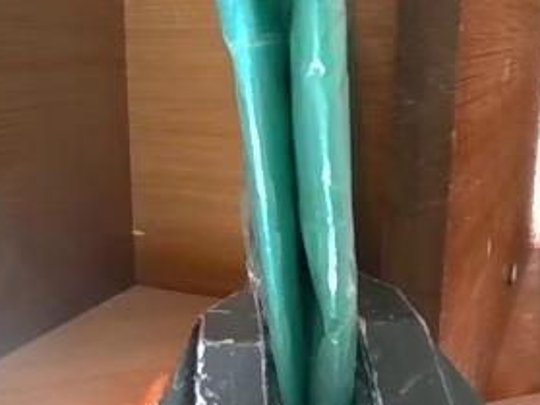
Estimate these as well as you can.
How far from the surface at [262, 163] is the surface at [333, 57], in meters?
Approximately 0.011 metres
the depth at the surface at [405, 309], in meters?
Approximately 0.079 metres
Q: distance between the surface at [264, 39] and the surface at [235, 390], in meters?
Approximately 0.032 metres
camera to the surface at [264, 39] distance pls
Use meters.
Approximately 0.071 metres
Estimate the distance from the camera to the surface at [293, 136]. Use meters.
Approximately 0.071 metres
